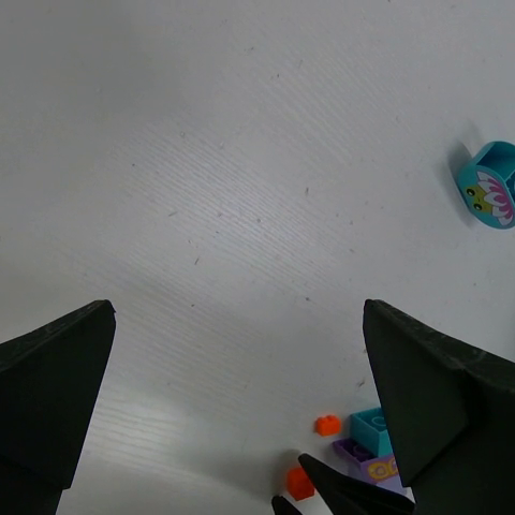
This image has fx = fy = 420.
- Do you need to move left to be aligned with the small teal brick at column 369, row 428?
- no
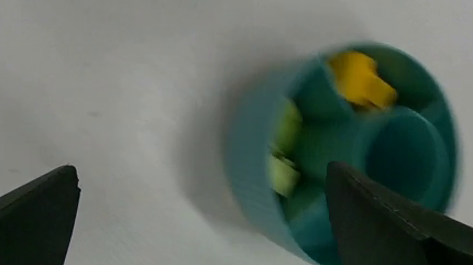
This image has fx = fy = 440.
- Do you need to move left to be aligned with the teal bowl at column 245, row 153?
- no
